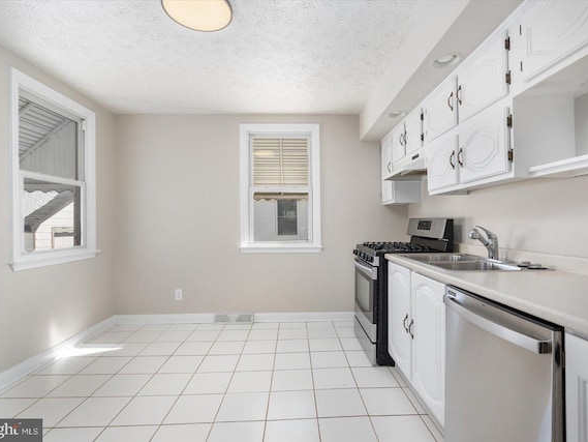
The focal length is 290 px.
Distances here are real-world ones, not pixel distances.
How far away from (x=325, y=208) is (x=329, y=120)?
107 cm

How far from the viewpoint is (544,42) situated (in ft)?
3.89

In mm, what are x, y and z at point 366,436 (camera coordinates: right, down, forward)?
(404, 1195, 1612)

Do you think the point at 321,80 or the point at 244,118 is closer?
the point at 321,80

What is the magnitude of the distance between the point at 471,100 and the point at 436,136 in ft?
1.40

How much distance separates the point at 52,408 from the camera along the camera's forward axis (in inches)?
75.9

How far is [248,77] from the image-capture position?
2.62 metres

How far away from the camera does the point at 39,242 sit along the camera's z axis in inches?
102

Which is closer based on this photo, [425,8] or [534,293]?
[534,293]

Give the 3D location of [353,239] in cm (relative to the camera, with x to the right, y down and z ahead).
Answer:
(73, 23, 352)

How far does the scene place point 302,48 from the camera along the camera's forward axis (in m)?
2.18

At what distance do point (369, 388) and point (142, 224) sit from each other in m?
3.00

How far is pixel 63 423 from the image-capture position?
1773mm

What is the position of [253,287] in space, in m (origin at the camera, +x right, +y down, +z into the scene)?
(-0.48, 0.79, 3.52)

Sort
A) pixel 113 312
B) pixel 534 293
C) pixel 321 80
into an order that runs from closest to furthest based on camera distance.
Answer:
pixel 534 293 < pixel 321 80 < pixel 113 312

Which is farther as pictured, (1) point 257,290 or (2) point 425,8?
(1) point 257,290

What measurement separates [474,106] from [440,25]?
0.48 metres

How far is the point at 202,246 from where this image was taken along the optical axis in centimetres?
352

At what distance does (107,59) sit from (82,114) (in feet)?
3.14

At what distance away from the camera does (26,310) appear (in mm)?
2375

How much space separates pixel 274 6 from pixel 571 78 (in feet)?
5.16

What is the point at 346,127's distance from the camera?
3532 mm

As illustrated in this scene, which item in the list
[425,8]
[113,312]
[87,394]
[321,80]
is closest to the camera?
[425,8]
